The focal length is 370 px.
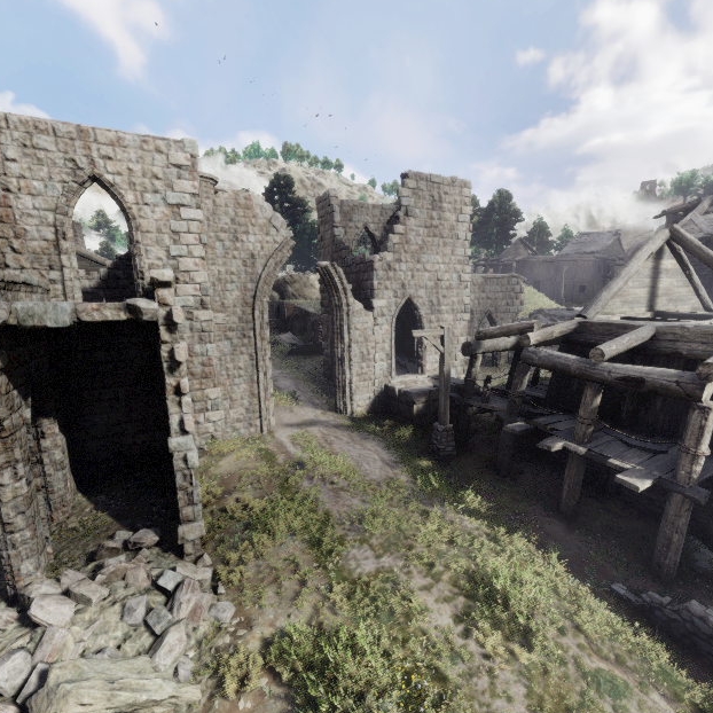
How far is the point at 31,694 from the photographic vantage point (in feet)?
18.1

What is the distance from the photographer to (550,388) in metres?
13.0

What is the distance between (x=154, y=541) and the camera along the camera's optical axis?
8.71m

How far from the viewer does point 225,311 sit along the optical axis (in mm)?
13727

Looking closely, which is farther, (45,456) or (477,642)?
(45,456)

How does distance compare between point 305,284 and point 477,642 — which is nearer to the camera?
point 477,642

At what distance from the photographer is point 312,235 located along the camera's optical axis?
219 feet

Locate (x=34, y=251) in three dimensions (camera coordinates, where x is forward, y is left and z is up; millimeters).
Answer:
(10655, 9372, 3056)

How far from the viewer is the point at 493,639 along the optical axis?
669 centimetres

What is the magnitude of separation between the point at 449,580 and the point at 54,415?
430 inches

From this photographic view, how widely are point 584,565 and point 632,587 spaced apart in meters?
0.93

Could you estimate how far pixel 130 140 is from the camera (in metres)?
11.4

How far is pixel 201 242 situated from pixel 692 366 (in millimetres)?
14919

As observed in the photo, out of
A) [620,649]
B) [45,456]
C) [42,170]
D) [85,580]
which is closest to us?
[620,649]

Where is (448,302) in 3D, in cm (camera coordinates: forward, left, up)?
(1903, -477, 282)

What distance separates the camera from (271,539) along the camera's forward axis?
9.06 meters

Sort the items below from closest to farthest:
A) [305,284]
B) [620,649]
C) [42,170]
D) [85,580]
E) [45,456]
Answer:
1. [620,649]
2. [85,580]
3. [45,456]
4. [42,170]
5. [305,284]

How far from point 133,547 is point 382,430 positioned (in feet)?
29.8

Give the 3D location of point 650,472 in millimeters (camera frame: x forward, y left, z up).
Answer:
(8379, -6698, -2652)

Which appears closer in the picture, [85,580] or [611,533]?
[85,580]

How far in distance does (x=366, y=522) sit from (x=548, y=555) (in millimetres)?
4402

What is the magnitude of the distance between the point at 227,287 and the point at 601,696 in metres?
14.2

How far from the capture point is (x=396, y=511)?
10.2 m
